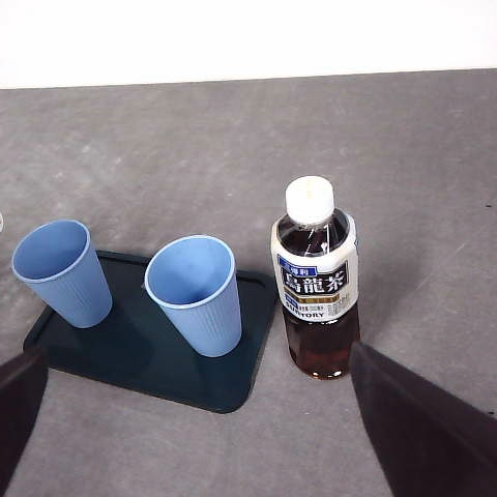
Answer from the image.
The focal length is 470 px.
Prompt: Sideways and up-down adjustment to point the claw at the tray at [161, 363]?
a) left 0.039 meters and up 0.214 meters b) right 0.039 meters and down 0.214 meters c) left 0.039 meters and down 0.214 meters d) right 0.039 meters and up 0.214 meters
Response: c

Prompt: Sideways move to line up with the tea bottle at [316, 285], please.
a) left 0.083 meters b) right 0.083 meters
Response: b

Prompt: How far to go forward till I'm level with the tray at [161, 363]?
a) 0.510 meters b) 0.176 meters c) 0.299 meters
Response: c

Prompt: How far is the tea bottle at [316, 285] beyond where the jaws currently end, along the gripper axis?
a) 0.195 meters b) 0.127 meters
Response: a

